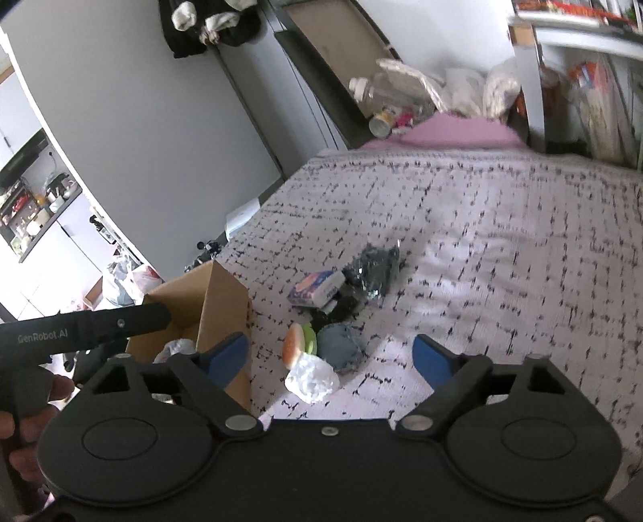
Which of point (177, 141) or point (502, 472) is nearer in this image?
point (502, 472)

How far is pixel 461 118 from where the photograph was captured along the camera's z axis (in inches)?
21.58

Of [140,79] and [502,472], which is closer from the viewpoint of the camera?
[502,472]

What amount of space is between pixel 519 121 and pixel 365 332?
0.625 meters

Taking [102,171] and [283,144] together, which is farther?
[283,144]

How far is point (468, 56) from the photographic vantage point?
2.270ft

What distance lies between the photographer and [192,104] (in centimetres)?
123.0

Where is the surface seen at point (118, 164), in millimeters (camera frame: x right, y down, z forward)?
(-947, -452, 1043)

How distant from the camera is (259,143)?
1597 millimetres

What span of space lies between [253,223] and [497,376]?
0.568 metres

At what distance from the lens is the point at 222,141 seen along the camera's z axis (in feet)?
4.657

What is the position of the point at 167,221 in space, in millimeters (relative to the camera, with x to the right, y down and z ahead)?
(-791, -214, 1303)

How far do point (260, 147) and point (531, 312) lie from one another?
1657 millimetres

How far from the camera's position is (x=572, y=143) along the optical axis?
2.129 feet

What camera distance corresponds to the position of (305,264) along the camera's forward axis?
0.457 m

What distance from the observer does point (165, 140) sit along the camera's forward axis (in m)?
1.185

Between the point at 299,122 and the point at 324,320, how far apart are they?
50.35 inches

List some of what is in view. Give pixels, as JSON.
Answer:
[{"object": "grey plush toy", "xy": [177, 347]}]
